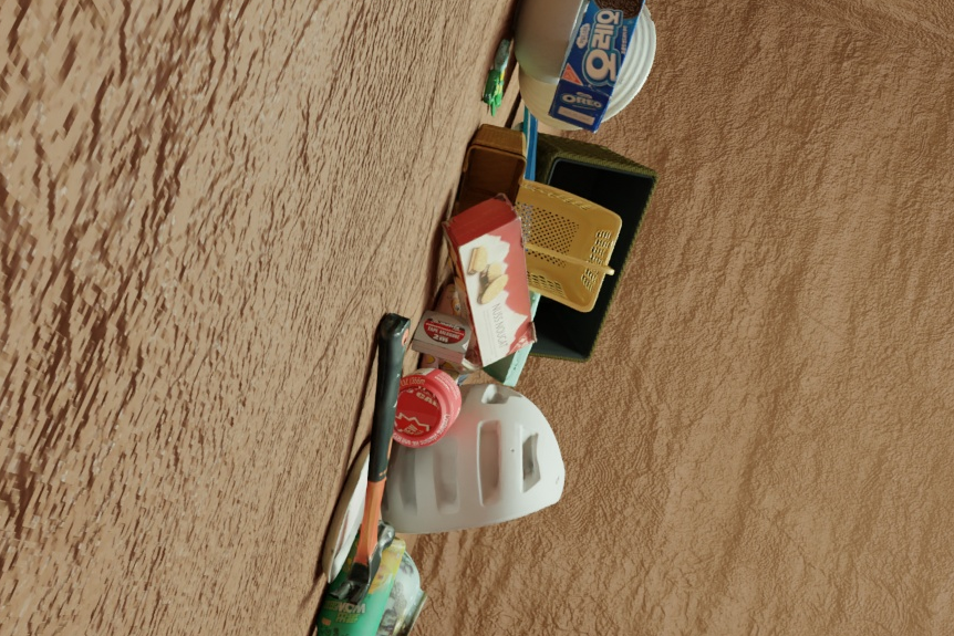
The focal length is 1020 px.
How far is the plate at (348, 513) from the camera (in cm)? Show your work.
Edge pixels: (369, 446), (325, 579)
True size ≈ 14.3 cm
Apparent size = √((369 - 325)² + (579 - 446)²) = 140 px
Depth = focal length × true size / apparent size = 1020 × 14.3 / 140 = 104.2 cm
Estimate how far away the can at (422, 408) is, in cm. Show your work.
Edge pixels: (426, 369), (426, 446)
True size ≈ 8.4 cm
Apparent size = 446 - 369 = 77 px
Depth = focal length × true size / apparent size = 1020 × 8.4 / 77 = 111.3 cm
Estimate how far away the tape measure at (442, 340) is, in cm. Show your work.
Edge pixels: (415, 327), (470, 345)
True size ≈ 6.5 cm
Apparent size = √((470 - 415)² + (345 - 327)²) = 58 px
Depth = focal length × true size / apparent size = 1020 × 6.5 / 58 = 114.3 cm
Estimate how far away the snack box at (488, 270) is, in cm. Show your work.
Edge pixels: (477, 204), (509, 354)
True size ≈ 17.3 cm
Apparent size = √((509 - 477)² + (354 - 204)²) = 153 px
Depth = focal length × true size / apparent size = 1020 × 17.3 / 153 = 115.3 cm
